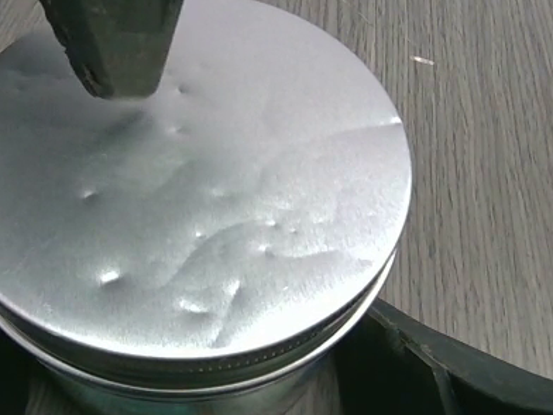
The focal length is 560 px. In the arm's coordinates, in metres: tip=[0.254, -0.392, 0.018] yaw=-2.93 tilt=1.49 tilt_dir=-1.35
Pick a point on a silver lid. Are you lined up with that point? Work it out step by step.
Silver lid: at (205, 219)
Spot straight below the gripper: (186, 293)
Gap right in the picture ≈ 0.006 m
Gap up in the picture ≈ -0.020 m (measured in the arm's xy plane; from this camera angle, the point appears above the landing spot)
Picture right, in the arm's axes = (cos(yaw), sin(yaw)) = (cos(-2.93), sin(-2.93)) = (-0.978, -0.210)
Picture up, in the arm's axes = (-sin(yaw), cos(yaw)) = (0.210, -0.978)
Move = gap right × picture right + gap up × picture up = 0.006 × (-0.978, -0.210) + (-0.020) × (0.210, -0.978) = (-0.010, 0.018) m
Target = tip + move = (0.254, -0.392) + (-0.010, 0.018) = (0.244, -0.374) m
Length of the move = √((-0.010)² + 0.018²) = 0.021 m
Lined up (within 0.02 m)? 0.021 ≥ 0.02, so no
